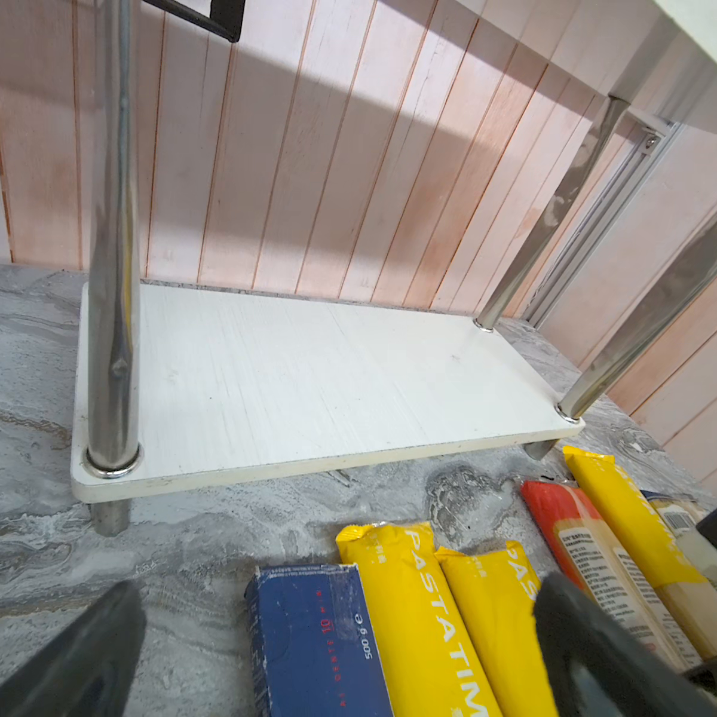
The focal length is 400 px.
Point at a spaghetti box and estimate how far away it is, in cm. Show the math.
Location: (311, 633)
Endpoints: (252, 649), (374, 637)
Size in the image = √((374 − 252)² + (649 − 637)²) = 123 px
Real size ≈ 7.0 cm
Distance = focal length × real size ÷ size in the image = 400 × 7.0 ÷ 123 = 22.8 cm
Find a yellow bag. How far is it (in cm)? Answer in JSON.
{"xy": [431, 665], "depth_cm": 24.9}
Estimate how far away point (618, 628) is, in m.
0.074
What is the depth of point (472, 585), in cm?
31.0
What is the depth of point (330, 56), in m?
0.455
